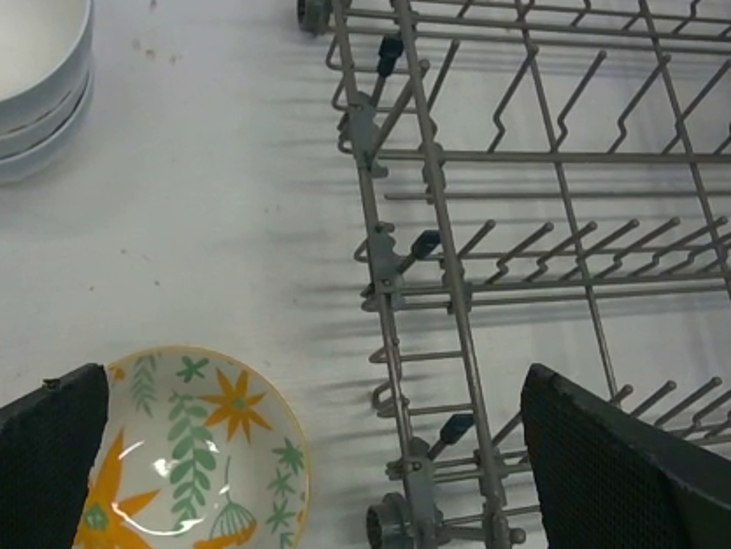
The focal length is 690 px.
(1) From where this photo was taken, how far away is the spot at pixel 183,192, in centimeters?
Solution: 41 cm
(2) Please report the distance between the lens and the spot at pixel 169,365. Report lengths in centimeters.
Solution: 32 cm
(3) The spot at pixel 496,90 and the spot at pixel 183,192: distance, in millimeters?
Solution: 231 mm
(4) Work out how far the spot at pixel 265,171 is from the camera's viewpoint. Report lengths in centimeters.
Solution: 42 cm
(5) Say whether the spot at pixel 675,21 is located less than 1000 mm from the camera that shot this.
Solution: yes
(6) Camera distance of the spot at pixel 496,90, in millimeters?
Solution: 488 mm
